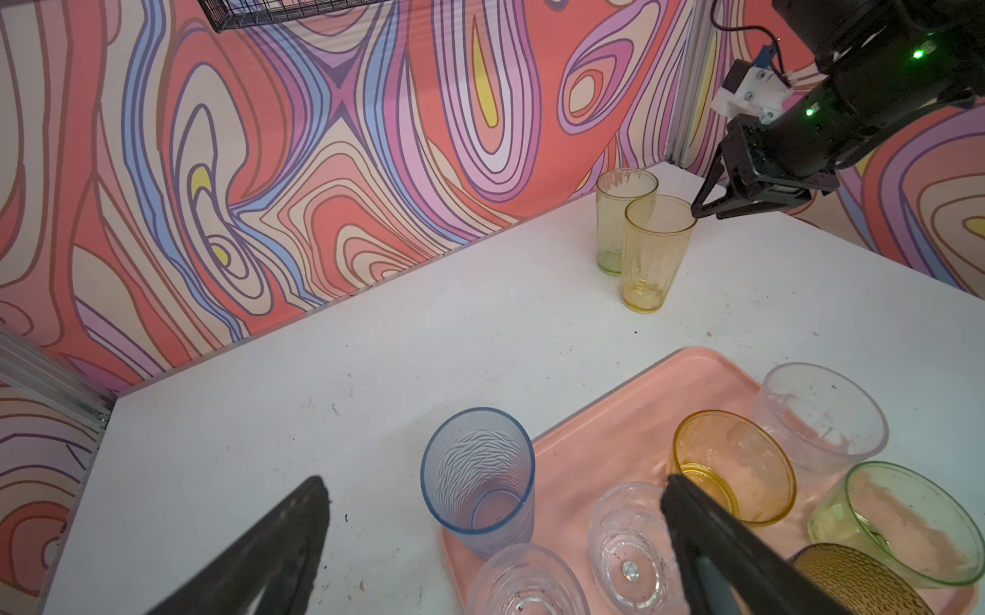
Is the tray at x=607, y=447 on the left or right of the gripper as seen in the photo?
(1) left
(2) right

(2) right

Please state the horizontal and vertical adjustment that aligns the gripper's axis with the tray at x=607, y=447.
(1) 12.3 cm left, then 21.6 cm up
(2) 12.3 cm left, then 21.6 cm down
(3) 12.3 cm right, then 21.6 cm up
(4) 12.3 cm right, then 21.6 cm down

(4) 12.3 cm right, then 21.6 cm down

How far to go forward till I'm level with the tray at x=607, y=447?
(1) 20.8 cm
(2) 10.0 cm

(1) 20.8 cm

